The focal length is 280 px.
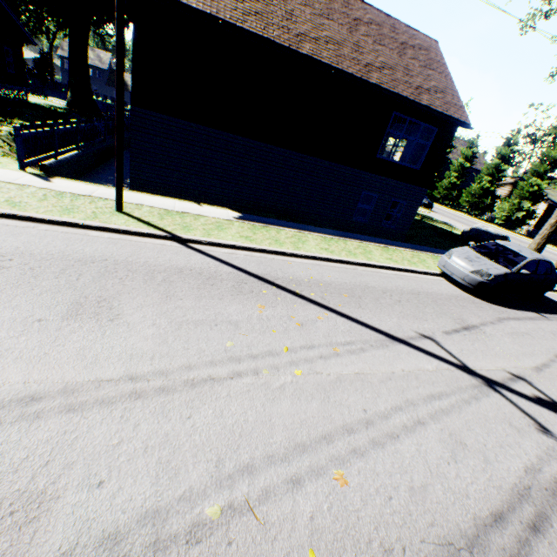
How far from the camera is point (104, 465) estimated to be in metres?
2.43

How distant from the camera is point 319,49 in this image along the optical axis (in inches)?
455

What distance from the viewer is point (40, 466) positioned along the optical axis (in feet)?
7.57

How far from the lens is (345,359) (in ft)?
15.0

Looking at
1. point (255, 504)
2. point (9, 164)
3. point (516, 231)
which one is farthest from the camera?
point (516, 231)

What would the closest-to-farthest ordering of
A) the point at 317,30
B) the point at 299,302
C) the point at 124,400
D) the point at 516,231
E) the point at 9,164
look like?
1. the point at 124,400
2. the point at 299,302
3. the point at 9,164
4. the point at 317,30
5. the point at 516,231

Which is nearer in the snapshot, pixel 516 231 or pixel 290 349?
pixel 290 349

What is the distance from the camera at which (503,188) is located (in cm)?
4078

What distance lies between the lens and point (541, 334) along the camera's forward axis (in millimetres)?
7746

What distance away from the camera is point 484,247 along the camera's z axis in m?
10.1

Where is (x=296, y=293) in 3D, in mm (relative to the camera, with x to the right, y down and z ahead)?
(393, 335, 6129)

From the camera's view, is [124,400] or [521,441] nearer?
[124,400]

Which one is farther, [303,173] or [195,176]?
[303,173]

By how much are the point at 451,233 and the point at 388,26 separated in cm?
1338

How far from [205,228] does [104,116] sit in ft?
111

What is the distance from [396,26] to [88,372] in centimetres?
2126

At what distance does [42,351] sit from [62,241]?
3178 millimetres

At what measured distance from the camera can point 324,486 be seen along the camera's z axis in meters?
2.74

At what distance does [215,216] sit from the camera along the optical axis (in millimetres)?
9219

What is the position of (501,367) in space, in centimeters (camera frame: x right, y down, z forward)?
(450, 180, 562)

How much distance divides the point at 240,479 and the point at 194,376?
1313mm

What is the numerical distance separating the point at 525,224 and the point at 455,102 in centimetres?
2991

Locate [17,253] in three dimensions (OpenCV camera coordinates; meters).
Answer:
(-4.50, -0.43, 4.80)
